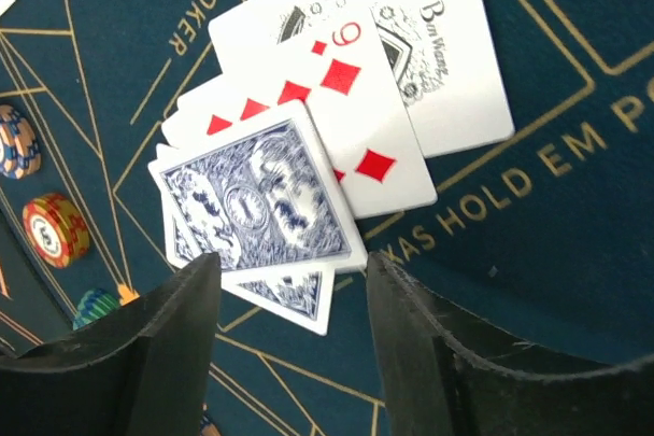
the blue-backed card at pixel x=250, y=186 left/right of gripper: left
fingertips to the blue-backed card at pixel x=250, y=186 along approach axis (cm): 4.8
